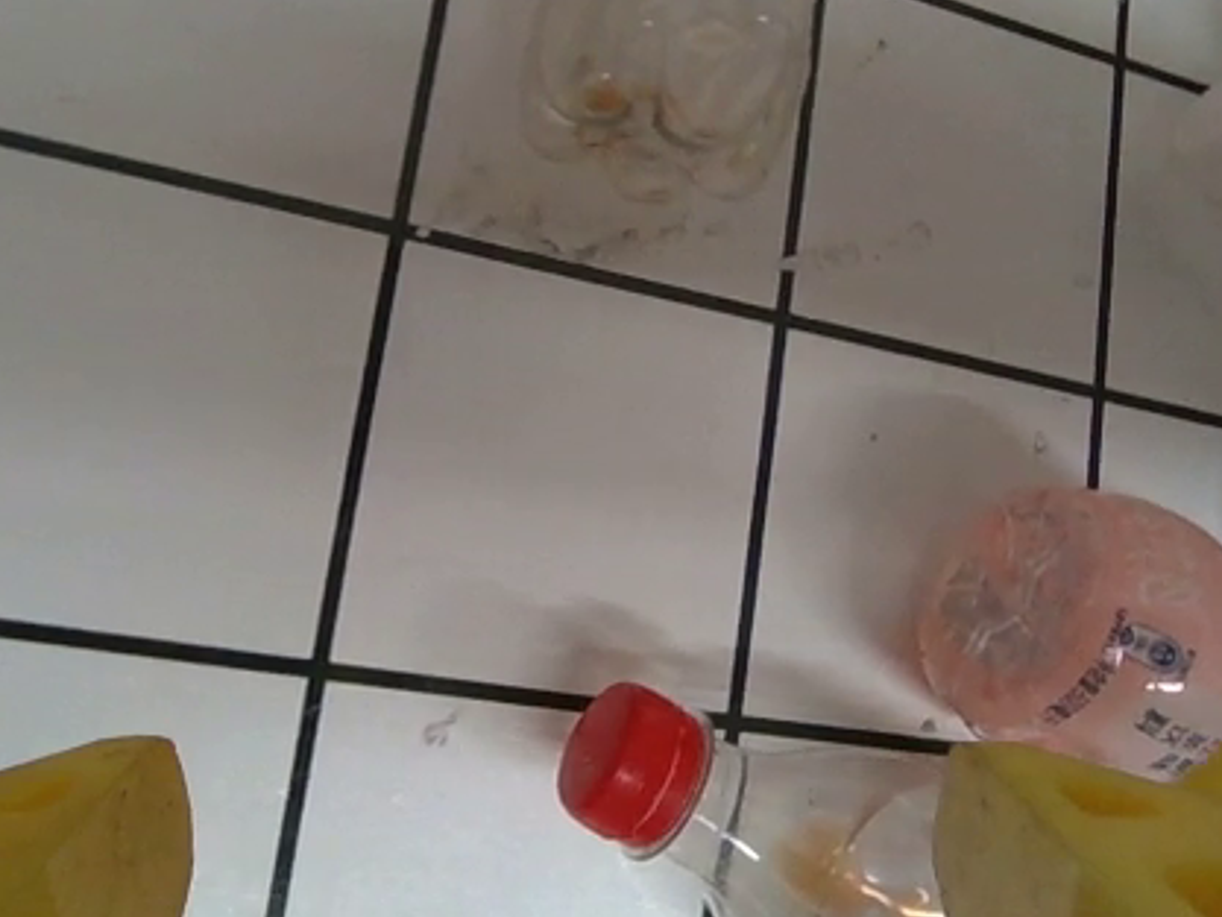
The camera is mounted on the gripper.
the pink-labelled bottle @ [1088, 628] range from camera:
23.6 cm.
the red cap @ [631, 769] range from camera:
22.4 cm.
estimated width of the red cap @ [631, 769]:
2.8 cm.
